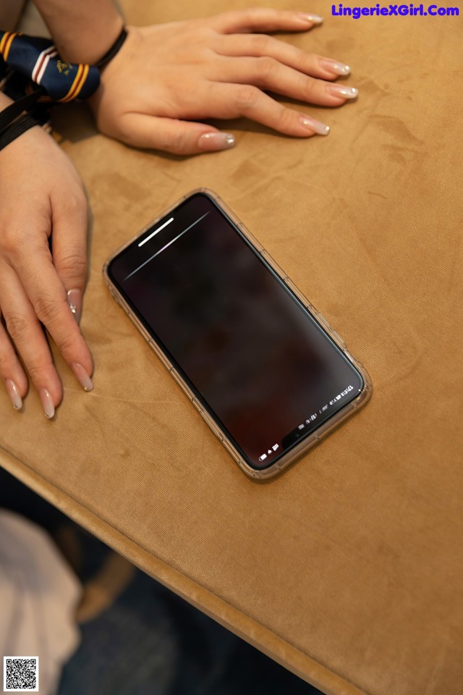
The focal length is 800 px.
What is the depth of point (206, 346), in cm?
41.5
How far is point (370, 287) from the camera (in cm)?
40.5
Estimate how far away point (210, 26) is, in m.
0.46
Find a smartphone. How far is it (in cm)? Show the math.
Position in the image: (236, 334)
Edge pixels: (151, 224), (318, 439)
Apparent size = sqrt((318 - 151)**2 + (439 - 224)**2) = 272 px
True size ~ 14.1 cm
Depth = focal length * true size / apparent size = 800 * 14.1 / 272 = 41.5 cm
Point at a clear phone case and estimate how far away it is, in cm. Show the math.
Position in the image: (185, 386)
Edge pixels: (150, 223), (315, 442)
Apparent size = sqrt((315 - 150)**2 + (442 - 223)**2) = 274 px
True size ~ 13.6 cm
Depth = focal length * true size / apparent size = 800 * 13.6 / 274 = 39.7 cm
